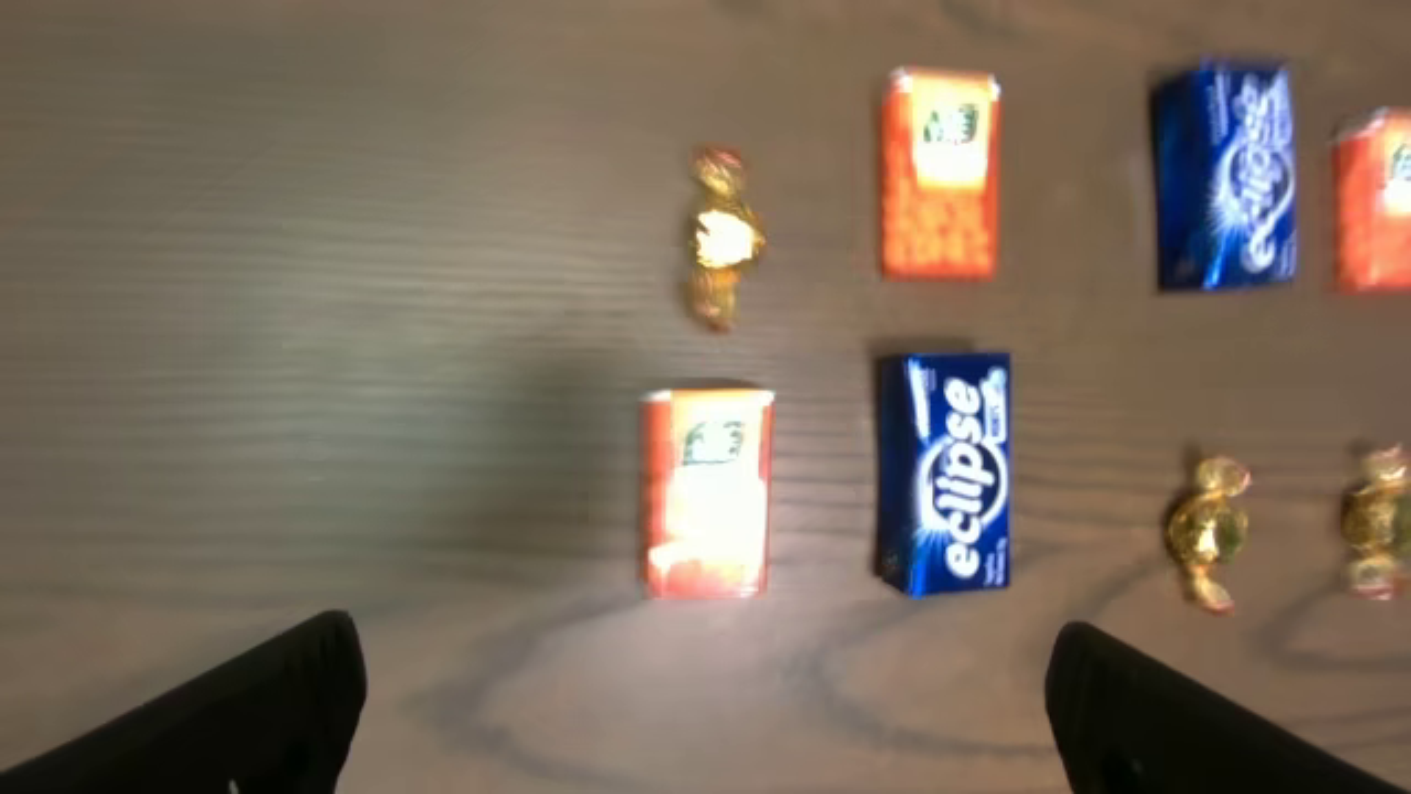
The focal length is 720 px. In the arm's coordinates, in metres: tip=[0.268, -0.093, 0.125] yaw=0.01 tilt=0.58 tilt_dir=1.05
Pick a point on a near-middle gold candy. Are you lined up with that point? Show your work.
Near-middle gold candy: pixel (1204, 526)
Spot straight below the gripper: (585, 519)
Gap right in the image ≈ 0.231 m
Gap up in the image ≈ -0.005 m
Image right, in the arm's axes = (cos(yaw), sin(yaw)) = (cos(0.01), sin(0.01)) = (1.000, 0.010)
Image up, in the arm's axes = (-sin(yaw), cos(yaw)) = (-0.010, 1.000)
Move = gap right · image right + gap up · image up = 0.231 · (1.000, 0.010) + (-0.005) · (-0.010, 1.000) = (0.231, -0.003) m
Goal = tip + move = (0.268, -0.093) + (0.231, -0.003) = (0.499, -0.096) m
Length of the move = √(0.231² + (-0.003)²) = 0.231 m
Lined up (within 0.02 m)? 0.231 ≥ 0.02, so no
